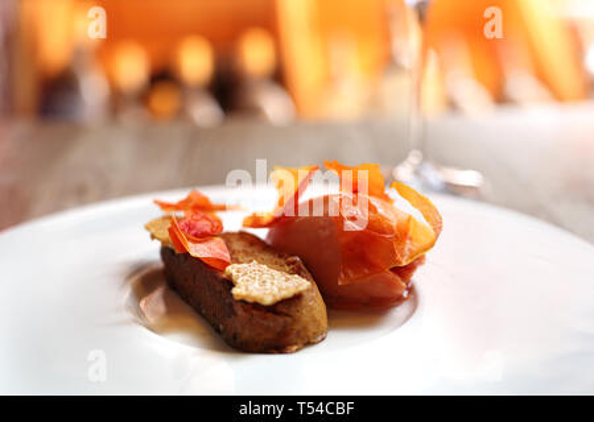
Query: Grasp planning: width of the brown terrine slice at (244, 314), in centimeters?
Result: 4.2 centimeters
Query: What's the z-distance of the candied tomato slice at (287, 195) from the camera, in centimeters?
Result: 48.2 centimeters
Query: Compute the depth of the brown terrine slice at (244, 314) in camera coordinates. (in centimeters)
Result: 41.0 centimeters
